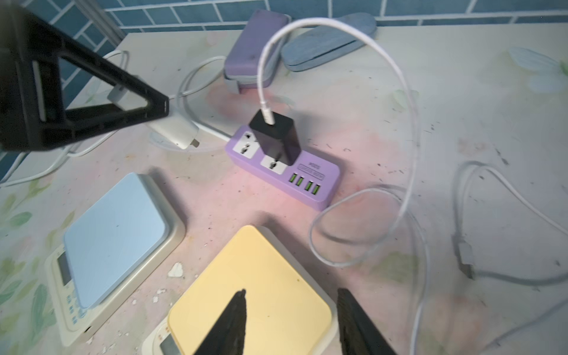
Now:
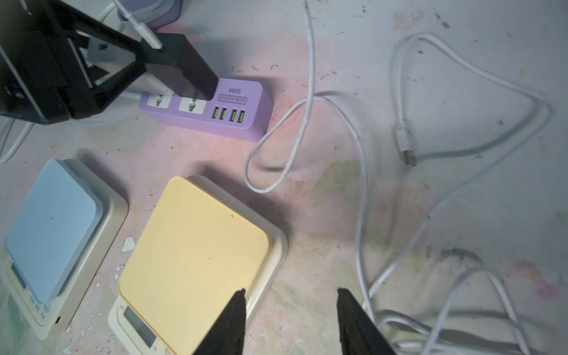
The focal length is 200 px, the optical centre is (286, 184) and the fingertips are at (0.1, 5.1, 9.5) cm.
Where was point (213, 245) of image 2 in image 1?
[274, 304]
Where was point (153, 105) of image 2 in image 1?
[238, 152]
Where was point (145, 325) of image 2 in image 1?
out of view
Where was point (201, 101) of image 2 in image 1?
[282, 164]
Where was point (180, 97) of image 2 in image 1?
[264, 154]
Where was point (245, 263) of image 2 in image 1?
[305, 331]
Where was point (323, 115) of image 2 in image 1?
[388, 207]
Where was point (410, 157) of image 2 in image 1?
[471, 271]
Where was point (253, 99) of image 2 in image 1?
[330, 178]
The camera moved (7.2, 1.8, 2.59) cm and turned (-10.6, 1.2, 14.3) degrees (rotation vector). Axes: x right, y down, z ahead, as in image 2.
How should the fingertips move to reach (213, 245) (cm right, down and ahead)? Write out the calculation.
Match in image 1: (274, 304)
Lens distortion: small
Without the rotation = (274, 304) rotated by (10.6, -1.2, -14.3) degrees = (294, 258)
Disparity in x = 294 - 213 = 81 px
Pixels from centre = 294 - 286 = 8 px
Depth = (focal length × move right - pixels from centre × move ahead) / disparity = (200 × 7.2 - 8 × 2.59) / 81 = (1440 - 20.72) / 81 = 1419.28 / 81 = 17.5 cm
Right of the camera ≈ -6.5 cm
Down from the camera ≈ 5.0 cm
From the fingertips = (right, down, depth) - fingertips = (-6.5, 5.0, 17.5) - (0.1, 5.1, 9.5) = (-6.6, -0.1, 8.0) cm
Would the fingertips close on that exact spot? no
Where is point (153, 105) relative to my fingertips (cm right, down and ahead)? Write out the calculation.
Match in image 1: (238, 152)
Lens distortion: small
Without the rotation = (238, 152) rotated by (10.6, -1.2, -14.3) degrees = (220, 127)
Disparity in x = 220 - 153 = 67 px
Pixels from centre = 220 - 286 = -66 px
Depth = (focal length × move right - pixels from centre × move ahead) / disparity = (200 × 7.2 - (-66) × 2.59) / 67 = (1440 - (-170.94)) / 67 = 1610.94 / 67 = 24.0 cm
Right of the camera ≈ -16.0 cm
Down from the camera ≈ -8.8 cm
From the fingertips = (right, down, depth) - fingertips = (-16.0, -8.8, 24.0) - (0.1, 5.1, 9.5) = (-16.1, -13.9, 14.5) cm
Would the fingertips close on that exact spot? no
